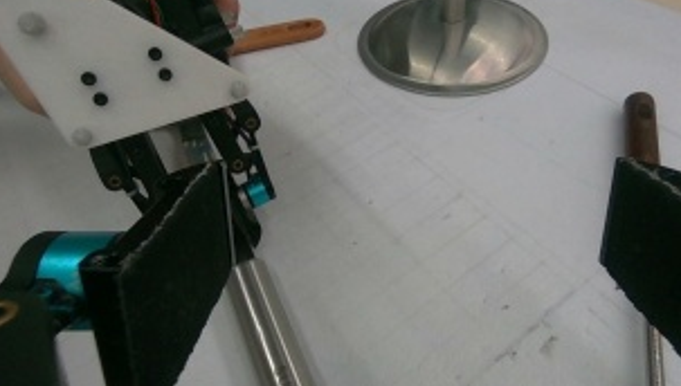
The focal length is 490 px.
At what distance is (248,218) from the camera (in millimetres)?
259

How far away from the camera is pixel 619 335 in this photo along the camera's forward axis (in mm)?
214

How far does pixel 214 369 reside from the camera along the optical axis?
0.231 meters

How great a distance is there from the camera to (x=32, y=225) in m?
0.305

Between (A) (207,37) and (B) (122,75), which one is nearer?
(B) (122,75)

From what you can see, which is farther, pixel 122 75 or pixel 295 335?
pixel 295 335

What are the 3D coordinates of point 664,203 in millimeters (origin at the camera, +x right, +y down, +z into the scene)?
(54, 2, 79)

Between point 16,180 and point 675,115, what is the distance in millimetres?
430

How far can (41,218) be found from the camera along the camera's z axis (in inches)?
12.12

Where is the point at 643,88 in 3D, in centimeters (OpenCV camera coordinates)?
(20.5, -7.0, 31.4)

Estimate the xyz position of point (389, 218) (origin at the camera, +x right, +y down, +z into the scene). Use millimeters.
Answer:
(28, 14, 273)

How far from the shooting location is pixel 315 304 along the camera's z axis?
24.5cm

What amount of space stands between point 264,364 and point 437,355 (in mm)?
77

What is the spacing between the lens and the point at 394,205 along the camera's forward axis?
10.94 inches

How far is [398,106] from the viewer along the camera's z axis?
33.3cm

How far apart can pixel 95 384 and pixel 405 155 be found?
20.1 centimetres

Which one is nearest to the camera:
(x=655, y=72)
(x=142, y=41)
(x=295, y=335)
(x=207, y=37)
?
(x=142, y=41)

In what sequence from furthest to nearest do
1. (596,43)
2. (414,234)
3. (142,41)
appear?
(596,43) → (414,234) → (142,41)

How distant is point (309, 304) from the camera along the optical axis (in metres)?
0.246

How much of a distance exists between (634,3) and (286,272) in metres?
0.357

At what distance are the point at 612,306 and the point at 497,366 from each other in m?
0.063

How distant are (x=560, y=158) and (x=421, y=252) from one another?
4.21 inches

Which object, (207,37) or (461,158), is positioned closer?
(207,37)
